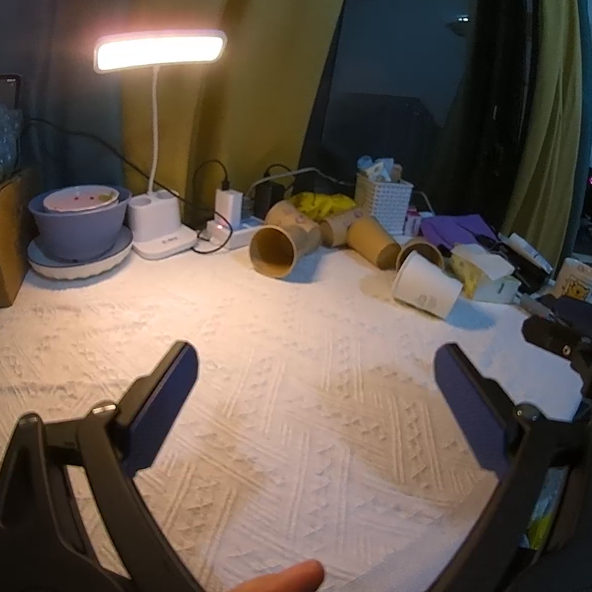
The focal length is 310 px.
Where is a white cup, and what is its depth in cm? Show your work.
Position in the image: (421, 285)
Edges: (415, 306), (438, 267)
Apparent size = sqrt((438 - 415)^2 + (306 - 267)^2) = 45 px
True size: about 5.9 cm
Distance from the camera = focal length * true size / apparent size = 310 * 5.9 / 45 = 40.6 cm
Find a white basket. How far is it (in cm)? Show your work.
Position in the image: (387, 201)
Edges: (355, 200), (407, 209)
Apparent size = sqrt((407 - 355)^2 + (209 - 200)^2) = 53 px
True size: about 11.8 cm
Distance from the camera = focal length * true size / apparent size = 310 * 11.8 / 53 = 69.0 cm
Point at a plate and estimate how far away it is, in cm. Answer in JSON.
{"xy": [48, 267], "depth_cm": 28.8}
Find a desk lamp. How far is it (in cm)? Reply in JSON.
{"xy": [154, 212], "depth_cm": 43.4}
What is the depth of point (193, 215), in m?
0.516
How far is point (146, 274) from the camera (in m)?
0.377
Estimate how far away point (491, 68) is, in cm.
93.1
